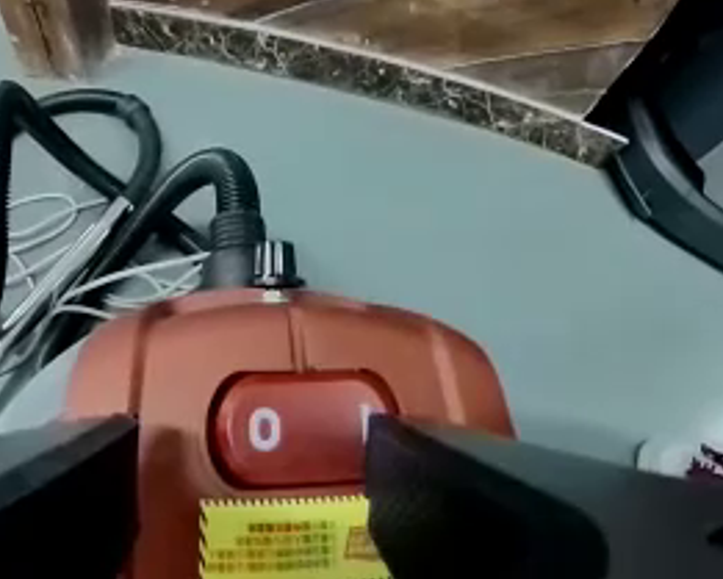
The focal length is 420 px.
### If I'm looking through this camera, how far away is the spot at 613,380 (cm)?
About 71.8 centimetres

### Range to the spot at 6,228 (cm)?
About 27.8 centimetres

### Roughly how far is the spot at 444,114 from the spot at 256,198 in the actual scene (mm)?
About 624 millimetres

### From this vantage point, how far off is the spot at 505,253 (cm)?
About 74.2 centimetres

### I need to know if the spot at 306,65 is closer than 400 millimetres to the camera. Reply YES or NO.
NO

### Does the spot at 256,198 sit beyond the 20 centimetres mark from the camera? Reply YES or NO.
YES

